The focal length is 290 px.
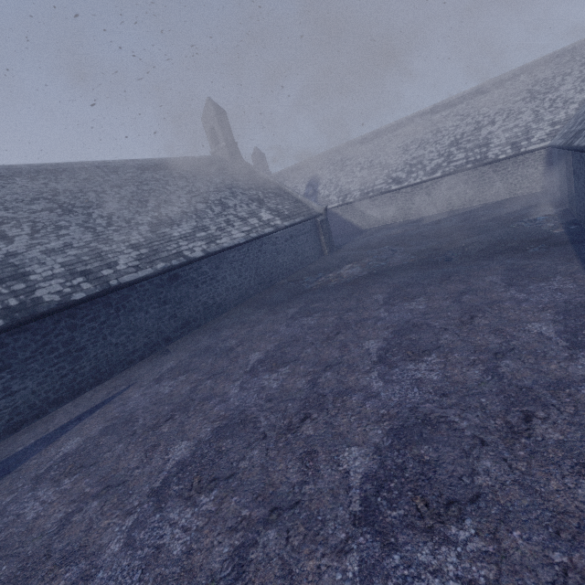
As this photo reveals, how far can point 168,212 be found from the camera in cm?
1460

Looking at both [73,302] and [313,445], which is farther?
[73,302]

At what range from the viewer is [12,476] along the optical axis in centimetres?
626

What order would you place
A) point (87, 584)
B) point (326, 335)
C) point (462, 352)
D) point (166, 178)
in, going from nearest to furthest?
point (87, 584)
point (462, 352)
point (326, 335)
point (166, 178)

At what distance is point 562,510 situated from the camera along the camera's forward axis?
294 centimetres

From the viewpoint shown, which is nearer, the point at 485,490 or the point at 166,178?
the point at 485,490

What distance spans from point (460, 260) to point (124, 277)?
495 inches

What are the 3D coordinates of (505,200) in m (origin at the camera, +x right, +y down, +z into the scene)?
(15.24, -6.59, 20.97)

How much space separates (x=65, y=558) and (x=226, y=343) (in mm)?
6407

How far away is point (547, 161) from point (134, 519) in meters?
27.7

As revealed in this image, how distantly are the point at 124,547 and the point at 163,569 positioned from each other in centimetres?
82

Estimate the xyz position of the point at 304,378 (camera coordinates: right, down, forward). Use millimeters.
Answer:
(277, 1940, 6570)

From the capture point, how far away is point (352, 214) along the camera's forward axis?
29.0 m

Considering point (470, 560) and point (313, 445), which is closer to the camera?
point (470, 560)

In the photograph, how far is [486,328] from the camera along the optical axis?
20.9 feet

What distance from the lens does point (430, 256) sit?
12945mm

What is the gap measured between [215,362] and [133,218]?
8.66m

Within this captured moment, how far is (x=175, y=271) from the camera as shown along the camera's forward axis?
12.2 meters

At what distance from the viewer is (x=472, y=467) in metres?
3.61

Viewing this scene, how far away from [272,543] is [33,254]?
38.5 ft

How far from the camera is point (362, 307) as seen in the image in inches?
378

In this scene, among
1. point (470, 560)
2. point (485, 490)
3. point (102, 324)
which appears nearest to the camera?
point (470, 560)

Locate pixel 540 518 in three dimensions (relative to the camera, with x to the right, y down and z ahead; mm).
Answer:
(2487, 2267, 2932)
